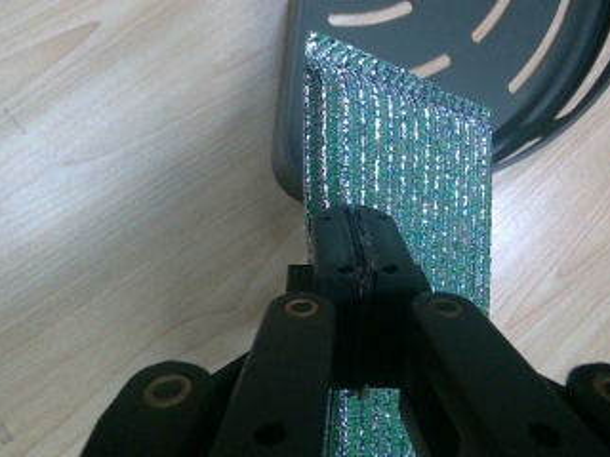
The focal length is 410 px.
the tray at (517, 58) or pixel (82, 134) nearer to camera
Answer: Pixel (82, 134).
